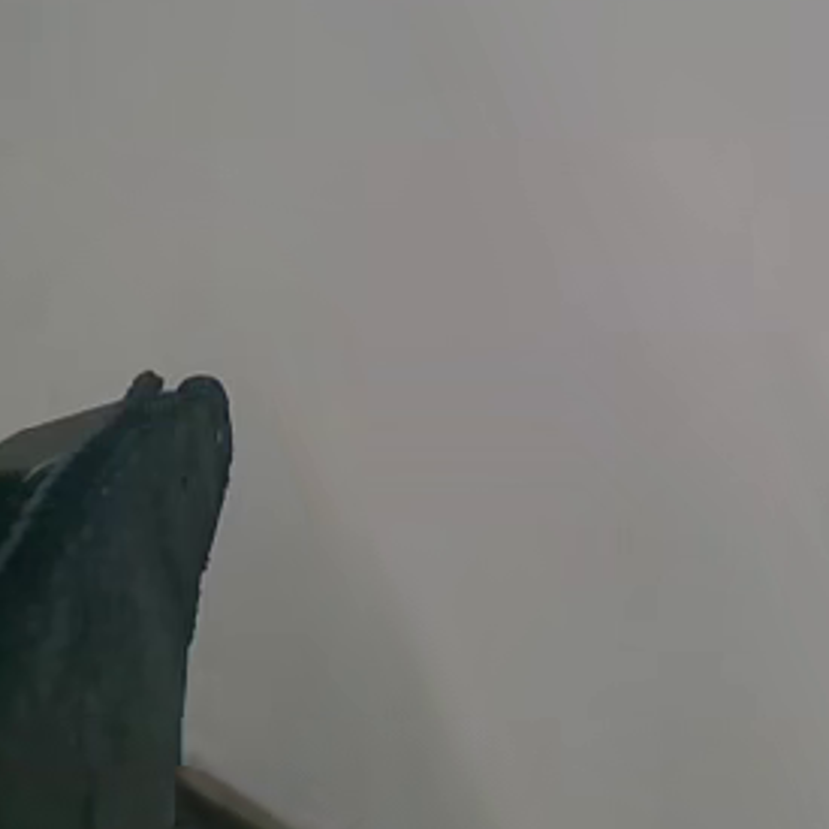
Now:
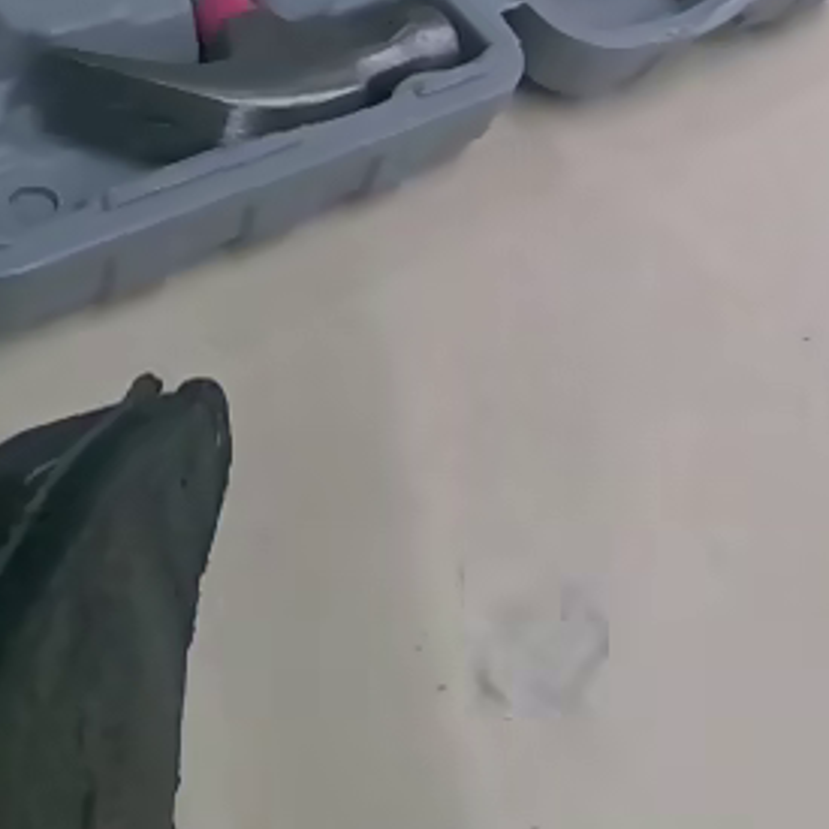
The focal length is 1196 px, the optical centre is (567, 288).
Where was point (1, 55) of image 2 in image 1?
out of view
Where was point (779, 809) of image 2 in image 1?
[98, 45]
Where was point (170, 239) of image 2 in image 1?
out of view
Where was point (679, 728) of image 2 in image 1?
out of view
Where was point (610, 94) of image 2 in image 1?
out of view
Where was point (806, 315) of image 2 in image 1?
out of view
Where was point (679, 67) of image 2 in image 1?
out of view
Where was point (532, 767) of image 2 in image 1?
out of view
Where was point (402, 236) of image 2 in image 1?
out of view
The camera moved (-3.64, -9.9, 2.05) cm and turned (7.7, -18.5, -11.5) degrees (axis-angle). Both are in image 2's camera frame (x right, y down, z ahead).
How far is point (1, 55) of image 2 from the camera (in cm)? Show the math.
Same point in image 1: out of view, so can't triangulate
Estimated depth ≈ 20.1 cm
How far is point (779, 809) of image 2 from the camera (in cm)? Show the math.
Same point in image 1: (98, 45)
Lens distortion: small
Without the rotation = (98, 45) rotated by (-7.7, 18.5, 11.5) degrees = (546, 175)
Shift in y = 175 - 809 = -634 px
Pixels from centre = 175 - 288 = -113 px
Depth = (focal length * move down - pixels from centre * move ahead) / shift = (1196 * (-9.9) - (-113) * 2.05) / (-634) = (-11840.4 - (-231.65)) / (-634) = -11608.75 / (-634) = 18.3 cm
